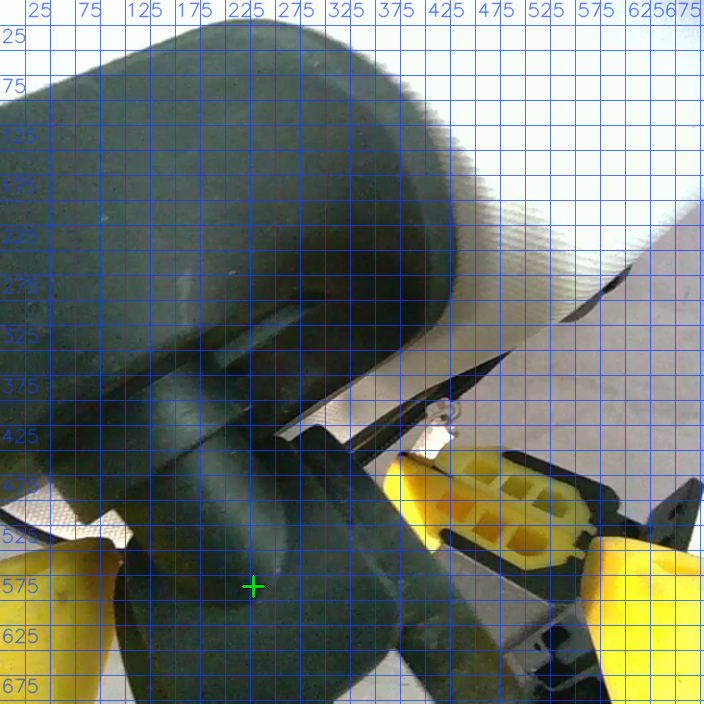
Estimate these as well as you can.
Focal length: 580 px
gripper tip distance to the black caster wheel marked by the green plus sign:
1 inch.
